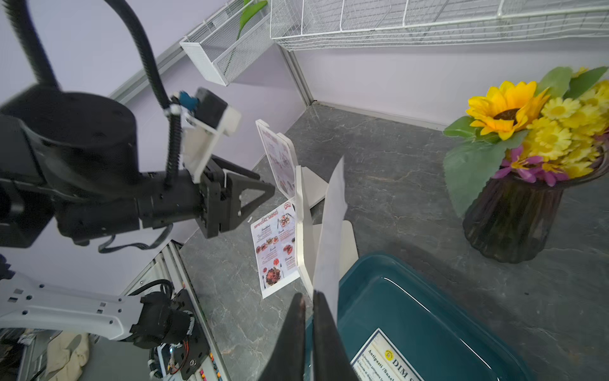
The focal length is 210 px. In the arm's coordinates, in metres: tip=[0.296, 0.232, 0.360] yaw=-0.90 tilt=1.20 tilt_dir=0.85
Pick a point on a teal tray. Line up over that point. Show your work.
Teal tray: at (388, 299)
Spot straight below the gripper: (397, 358)
Gap right in the picture ≈ 0.005 m, ignoring height (the point only appears left of the landing spot because of the viewpoint)
Gap up in the picture ≈ 0.078 m
Picture right, in the arm's axes = (cos(yaw), sin(yaw)) = (cos(-0.90), sin(-0.90)) = (0.622, -0.783)
Picture up, in the arm's axes = (-sin(yaw), cos(yaw)) = (0.783, 0.622)
Move = gap right × picture right + gap up × picture up = 0.005 × (0.622, -0.783) + 0.078 × (0.783, 0.622) = (0.064, 0.045) m
Target = tip + move = (0.296, 0.232) + (0.064, 0.045) = (0.360, 0.277) m
Length of the move = √(0.064² + 0.045²) = 0.078 m
Lined up before the move (within 0.02 m)? 0.078 ≥ 0.02, so no
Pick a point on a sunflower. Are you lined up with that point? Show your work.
Sunflower: at (506, 110)
Spot straight below the gripper: (397, 358)
Gap right in the picture ≈ 0.191 m
Gap up in the picture ≈ 0.191 m
Picture right, in the arm's axes = (cos(yaw), sin(yaw)) = (cos(-0.90), sin(-0.90)) = (0.622, -0.783)
Picture up, in the arm's axes = (-sin(yaw), cos(yaw)) = (0.783, 0.622)
Move = gap right × picture right + gap up × picture up = 0.191 × (0.622, -0.783) + 0.191 × (0.783, 0.622) = (0.268, -0.031) m
Target = tip + move = (0.296, 0.232) + (0.268, -0.031) = (0.564, 0.201) m
Length of the move = √(0.268² + (-0.031)²) = 0.270 m
Lined up (within 0.02 m)? 0.270 ≥ 0.02, so no
